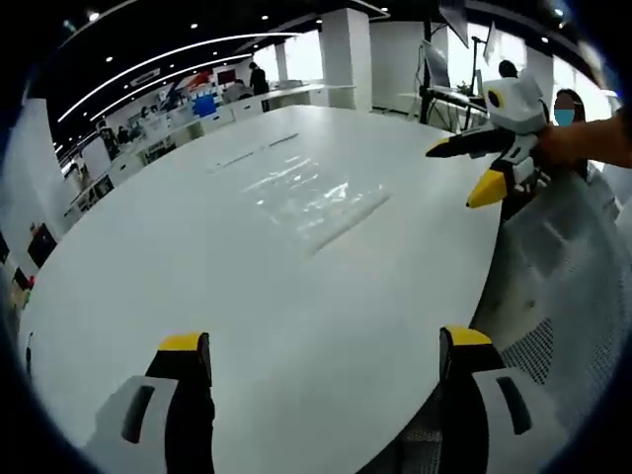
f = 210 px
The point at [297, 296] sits 20.4 cm from the camera.
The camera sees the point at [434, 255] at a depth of 22.5 cm.
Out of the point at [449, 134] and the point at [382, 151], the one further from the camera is the point at [449, 134].
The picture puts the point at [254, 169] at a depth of 43.5 cm.
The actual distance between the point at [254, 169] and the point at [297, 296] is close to 33.9 cm.
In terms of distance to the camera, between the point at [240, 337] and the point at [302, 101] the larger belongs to the point at [302, 101].
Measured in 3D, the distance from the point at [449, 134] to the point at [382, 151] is 39.3 cm.
